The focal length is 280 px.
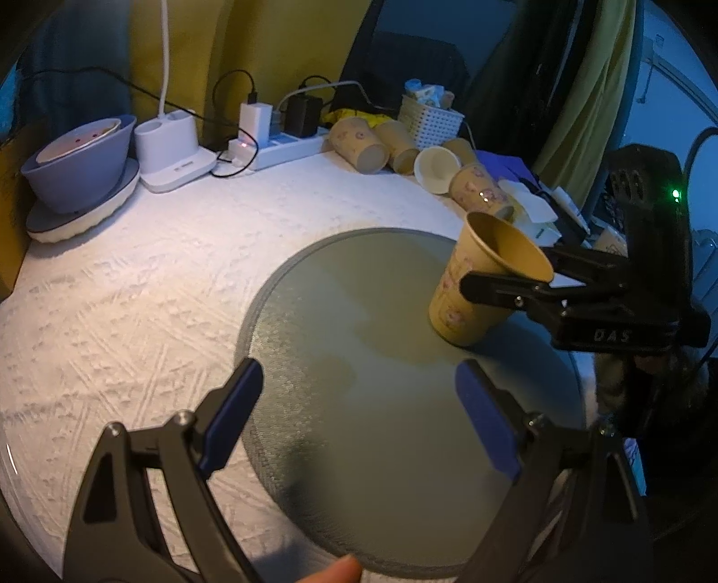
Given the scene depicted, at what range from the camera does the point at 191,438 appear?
0.065m

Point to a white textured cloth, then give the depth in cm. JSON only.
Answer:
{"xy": [134, 278], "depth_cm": 17.1}

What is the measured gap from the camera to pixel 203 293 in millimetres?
184

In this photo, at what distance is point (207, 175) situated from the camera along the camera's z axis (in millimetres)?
297

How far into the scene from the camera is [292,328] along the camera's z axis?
0.183 m

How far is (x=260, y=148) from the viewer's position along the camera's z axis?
12.62 inches

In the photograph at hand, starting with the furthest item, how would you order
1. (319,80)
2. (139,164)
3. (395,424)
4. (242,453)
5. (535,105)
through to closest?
1. (535,105)
2. (319,80)
3. (139,164)
4. (395,424)
5. (242,453)

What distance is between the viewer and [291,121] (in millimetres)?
356

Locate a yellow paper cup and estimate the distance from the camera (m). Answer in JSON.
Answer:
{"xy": [456, 315], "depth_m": 0.185}

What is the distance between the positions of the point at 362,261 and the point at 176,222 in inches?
7.56

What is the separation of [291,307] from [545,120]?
1.166 meters

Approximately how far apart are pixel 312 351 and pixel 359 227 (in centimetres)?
16.0

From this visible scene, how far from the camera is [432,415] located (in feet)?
0.532

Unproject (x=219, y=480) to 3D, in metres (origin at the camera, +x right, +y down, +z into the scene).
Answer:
(-0.074, 0.101, 0.107)

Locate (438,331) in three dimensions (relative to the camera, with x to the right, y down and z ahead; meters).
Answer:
(0.063, 0.032, 0.207)

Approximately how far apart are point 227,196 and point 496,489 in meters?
0.368

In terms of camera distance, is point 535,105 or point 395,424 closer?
point 395,424

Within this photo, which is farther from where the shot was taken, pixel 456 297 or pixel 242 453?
pixel 456 297

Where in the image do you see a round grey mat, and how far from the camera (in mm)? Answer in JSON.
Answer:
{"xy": [368, 358], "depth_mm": 181}

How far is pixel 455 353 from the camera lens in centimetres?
20.2
